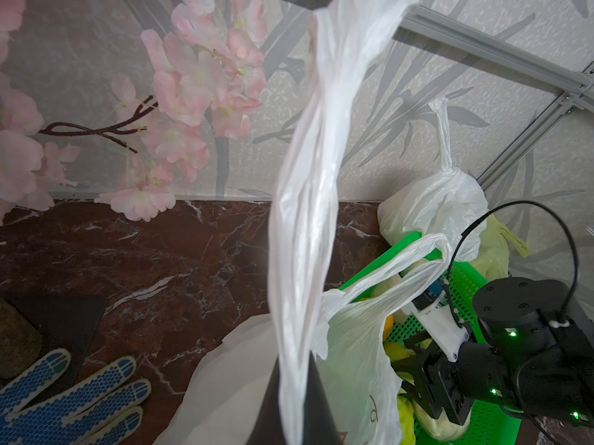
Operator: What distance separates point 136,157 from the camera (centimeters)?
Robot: 21.1 cm
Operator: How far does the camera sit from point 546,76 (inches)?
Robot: 21.4 in
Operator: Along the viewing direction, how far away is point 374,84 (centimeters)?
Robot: 49.4 cm
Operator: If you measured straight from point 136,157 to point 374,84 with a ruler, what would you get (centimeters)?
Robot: 45.3 cm
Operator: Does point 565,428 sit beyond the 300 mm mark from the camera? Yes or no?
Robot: yes
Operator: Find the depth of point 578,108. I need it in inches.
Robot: 24.7 in
